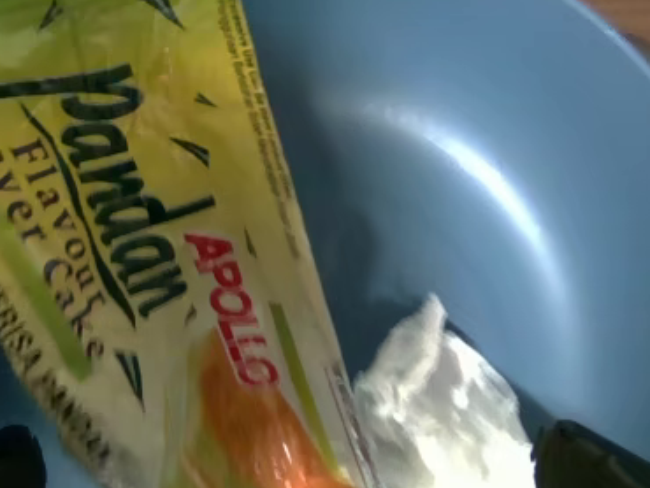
If this photo were printed on thin paper and viewed from the back against a light, which side would the yellow-green snack wrapper be on, left or right?
Right.
With one ping from a sonar on the camera, would it pick up the echo off the white tissue after the one off the yellow-green snack wrapper?
Yes.
Viewed upside down, would the yellow-green snack wrapper look lower in the photo than the white tissue?
Yes.
If the camera were level and pointing due north, would the yellow-green snack wrapper be toward the east or west?
West.
From the camera's own point of view, is the white tissue toward its left or right?
Right.
If depth is the z coordinate along the optical axis, pointing away from the lens, is the depth of the white tissue higher than that of the yellow-green snack wrapper?
Yes.
